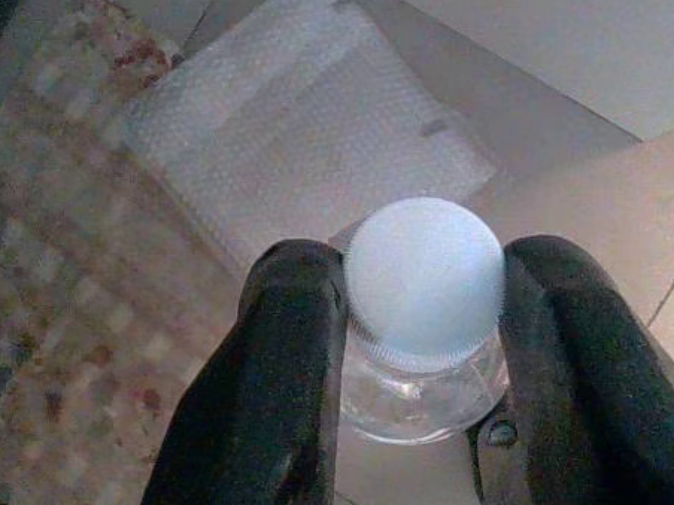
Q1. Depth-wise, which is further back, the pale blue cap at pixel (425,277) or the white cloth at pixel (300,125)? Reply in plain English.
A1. Given the pale blue cap at pixel (425,277) and the white cloth at pixel (300,125), the farther one from the lens is the white cloth.

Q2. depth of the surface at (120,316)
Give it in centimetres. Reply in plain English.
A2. The z-distance from the camera to the surface at (120,316) is 69.7 cm.

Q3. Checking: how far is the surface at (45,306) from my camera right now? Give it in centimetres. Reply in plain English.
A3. The surface at (45,306) sits 71.2 cm from the camera.

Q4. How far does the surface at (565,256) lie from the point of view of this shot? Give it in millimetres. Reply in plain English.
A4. Relative to the camera, the surface at (565,256) sits at a depth of 89 mm.

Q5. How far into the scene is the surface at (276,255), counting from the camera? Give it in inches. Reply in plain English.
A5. Relative to the camera, the surface at (276,255) sits at a depth of 3.8 in.

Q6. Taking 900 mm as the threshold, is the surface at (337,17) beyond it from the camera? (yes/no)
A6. no

